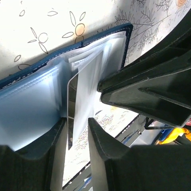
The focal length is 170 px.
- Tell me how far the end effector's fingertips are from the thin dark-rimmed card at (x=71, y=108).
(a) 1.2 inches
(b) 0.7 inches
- (b)
